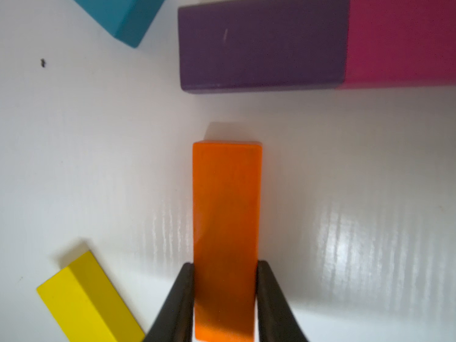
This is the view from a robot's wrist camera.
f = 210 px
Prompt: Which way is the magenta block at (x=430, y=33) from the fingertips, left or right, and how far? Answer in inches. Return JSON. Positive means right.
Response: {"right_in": 2.6}

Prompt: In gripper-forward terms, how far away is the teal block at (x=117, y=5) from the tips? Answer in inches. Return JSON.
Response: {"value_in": 1.6}

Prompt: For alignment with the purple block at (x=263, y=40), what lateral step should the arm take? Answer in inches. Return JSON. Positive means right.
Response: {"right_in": 0.6}

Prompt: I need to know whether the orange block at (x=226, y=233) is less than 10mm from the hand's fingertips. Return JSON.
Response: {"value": false}

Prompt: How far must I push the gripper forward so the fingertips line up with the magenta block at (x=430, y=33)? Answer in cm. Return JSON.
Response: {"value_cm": 1.4}

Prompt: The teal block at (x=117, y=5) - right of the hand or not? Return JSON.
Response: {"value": false}

